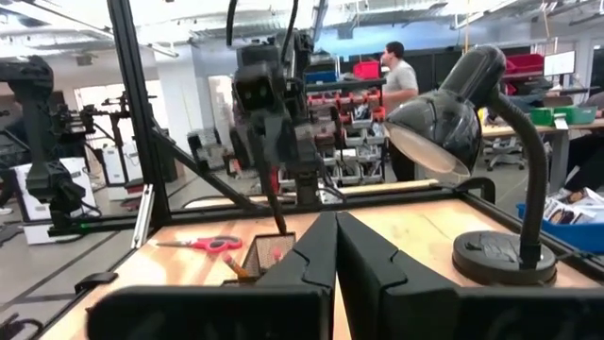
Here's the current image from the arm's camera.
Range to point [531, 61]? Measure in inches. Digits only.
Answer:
137.0
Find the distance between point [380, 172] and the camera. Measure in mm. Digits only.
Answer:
2346
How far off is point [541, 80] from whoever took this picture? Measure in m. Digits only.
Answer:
3.443
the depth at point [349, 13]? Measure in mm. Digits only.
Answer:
4483
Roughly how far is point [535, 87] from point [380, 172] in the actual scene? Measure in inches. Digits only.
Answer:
98.6
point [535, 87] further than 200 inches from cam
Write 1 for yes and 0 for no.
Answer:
0
